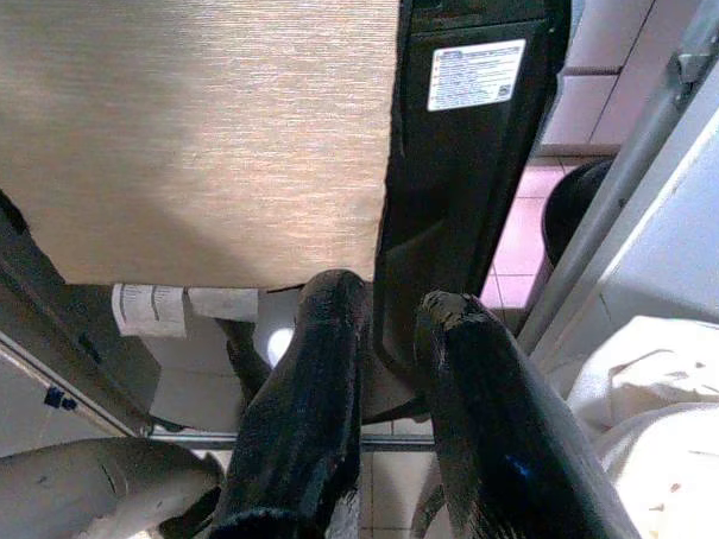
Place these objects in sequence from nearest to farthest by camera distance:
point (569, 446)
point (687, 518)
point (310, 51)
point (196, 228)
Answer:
1. point (569, 446)
2. point (687, 518)
3. point (310, 51)
4. point (196, 228)

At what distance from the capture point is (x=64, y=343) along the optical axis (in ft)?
1.902

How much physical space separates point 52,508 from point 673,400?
38.0 cm

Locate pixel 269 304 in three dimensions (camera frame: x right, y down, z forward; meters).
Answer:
(-0.092, 0.035, 0.486)

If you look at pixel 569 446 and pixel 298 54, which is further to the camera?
pixel 298 54

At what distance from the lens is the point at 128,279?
0.448 m

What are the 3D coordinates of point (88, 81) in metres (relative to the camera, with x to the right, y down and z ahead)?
(-0.168, -0.116, 0.293)

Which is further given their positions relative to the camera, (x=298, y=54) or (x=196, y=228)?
(x=196, y=228)

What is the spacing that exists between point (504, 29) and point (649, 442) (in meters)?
0.236

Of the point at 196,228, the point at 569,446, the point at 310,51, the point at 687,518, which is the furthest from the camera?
the point at 196,228

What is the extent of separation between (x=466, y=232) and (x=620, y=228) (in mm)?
127

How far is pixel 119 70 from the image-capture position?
28.8cm

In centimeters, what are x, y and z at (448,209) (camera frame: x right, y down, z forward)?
(7.3, -5.0, 40.2)

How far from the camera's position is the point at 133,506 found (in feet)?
1.299

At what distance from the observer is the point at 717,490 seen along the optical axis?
0.648 ft

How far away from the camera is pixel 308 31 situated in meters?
0.272

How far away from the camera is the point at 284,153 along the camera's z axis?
33.4 centimetres

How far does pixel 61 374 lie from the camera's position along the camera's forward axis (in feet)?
1.963

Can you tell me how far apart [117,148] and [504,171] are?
11.30 inches

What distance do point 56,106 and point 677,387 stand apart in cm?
39.1

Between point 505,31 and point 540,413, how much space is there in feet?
0.938

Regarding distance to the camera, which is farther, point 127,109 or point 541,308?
point 541,308

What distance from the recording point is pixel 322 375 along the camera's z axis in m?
0.065
